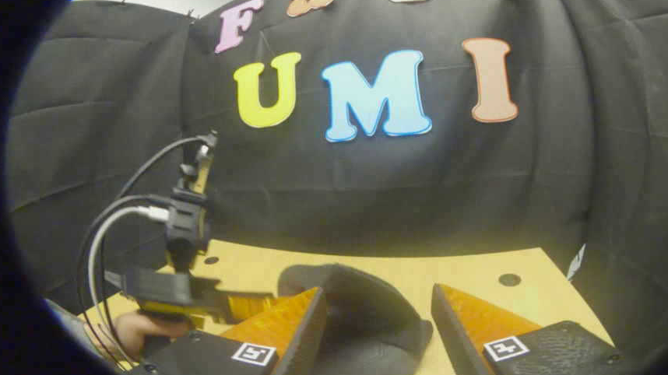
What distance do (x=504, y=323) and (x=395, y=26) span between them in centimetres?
89.2

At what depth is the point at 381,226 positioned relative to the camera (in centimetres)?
80.1

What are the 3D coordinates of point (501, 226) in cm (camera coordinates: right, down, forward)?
(54.3, 15.7, 68.0)

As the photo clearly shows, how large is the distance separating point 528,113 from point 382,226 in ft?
2.10

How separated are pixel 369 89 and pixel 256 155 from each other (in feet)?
1.64

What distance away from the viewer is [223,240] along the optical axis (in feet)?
3.53

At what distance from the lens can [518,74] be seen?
0.55 metres

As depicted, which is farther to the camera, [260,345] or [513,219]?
[513,219]

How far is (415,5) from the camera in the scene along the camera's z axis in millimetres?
603

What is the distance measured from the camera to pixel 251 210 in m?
0.98

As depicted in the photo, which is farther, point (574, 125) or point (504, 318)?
point (574, 125)

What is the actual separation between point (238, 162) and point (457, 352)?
3.312 ft

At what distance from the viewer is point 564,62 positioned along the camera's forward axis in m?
0.45

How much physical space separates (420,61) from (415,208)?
528mm

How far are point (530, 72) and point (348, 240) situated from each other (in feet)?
2.99

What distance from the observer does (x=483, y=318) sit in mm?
89

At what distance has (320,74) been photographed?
0.77 meters

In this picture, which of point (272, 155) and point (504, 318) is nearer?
point (504, 318)

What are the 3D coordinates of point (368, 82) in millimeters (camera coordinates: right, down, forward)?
(99, -372, 712)

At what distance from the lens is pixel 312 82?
2.572 ft

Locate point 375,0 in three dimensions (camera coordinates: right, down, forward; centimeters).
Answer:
(11.1, -75.9, 64.5)
